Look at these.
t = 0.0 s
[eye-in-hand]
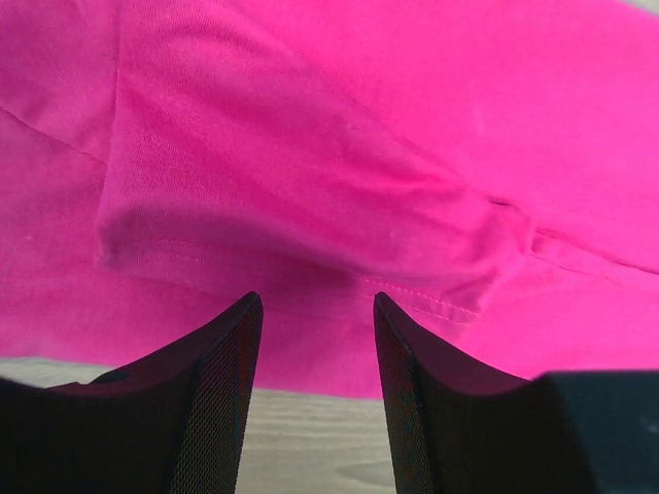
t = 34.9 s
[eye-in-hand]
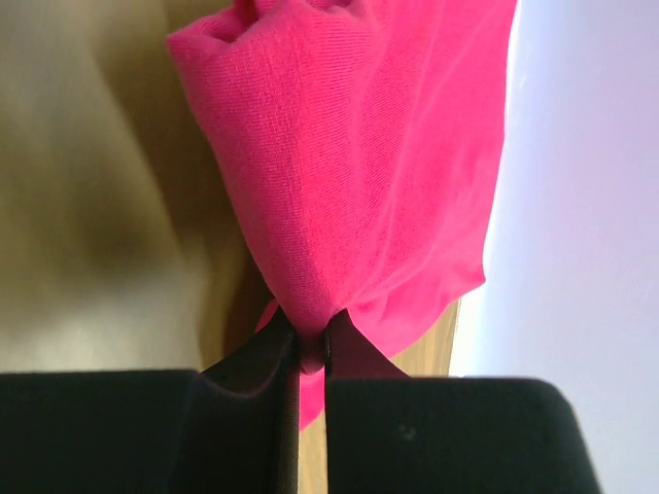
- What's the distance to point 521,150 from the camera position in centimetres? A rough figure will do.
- 31 cm.
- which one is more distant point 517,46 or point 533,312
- Point 533,312.
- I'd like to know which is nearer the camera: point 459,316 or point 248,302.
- Point 248,302.
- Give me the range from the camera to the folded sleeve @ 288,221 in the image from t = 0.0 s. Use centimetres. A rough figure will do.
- 15 cm.
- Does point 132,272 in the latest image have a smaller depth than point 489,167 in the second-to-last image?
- Yes.
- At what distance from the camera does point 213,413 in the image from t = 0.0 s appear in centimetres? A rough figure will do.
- 9 cm.
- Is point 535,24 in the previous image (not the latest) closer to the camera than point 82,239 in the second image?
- No.
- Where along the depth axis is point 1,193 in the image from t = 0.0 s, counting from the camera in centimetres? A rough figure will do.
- 13 cm.
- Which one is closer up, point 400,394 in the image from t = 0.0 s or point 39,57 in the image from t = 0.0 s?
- Point 400,394 in the image from t = 0.0 s.
